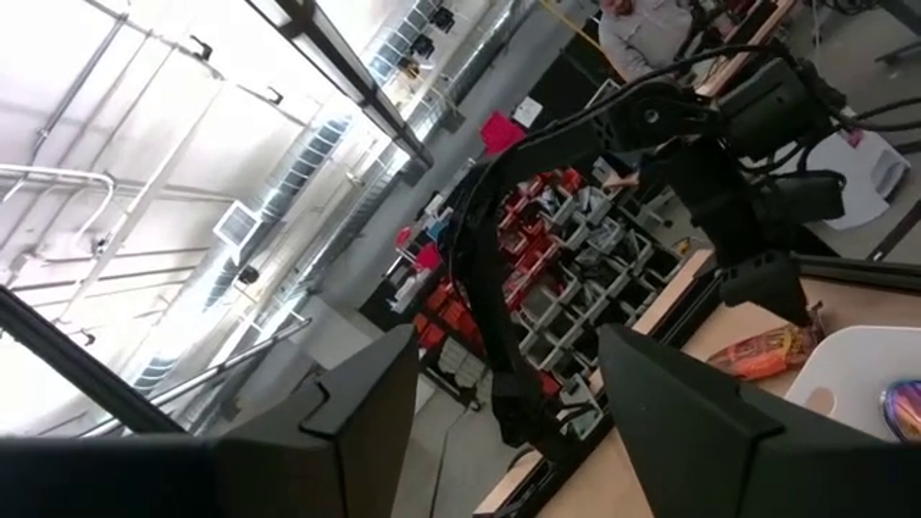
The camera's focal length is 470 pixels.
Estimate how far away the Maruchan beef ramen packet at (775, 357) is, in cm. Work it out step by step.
Actual size: about 4.4 cm
Opposite edges: (764, 332), (782, 371)
Apparent size = sqrt((782 - 764)^2 + (371 - 332)^2) = 43 px
Depth = focal length * actual size / apparent size = 470 * 4.4 / 43 = 48.1 cm
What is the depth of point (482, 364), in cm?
279.5
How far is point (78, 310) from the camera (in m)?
3.233
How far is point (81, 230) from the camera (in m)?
2.906
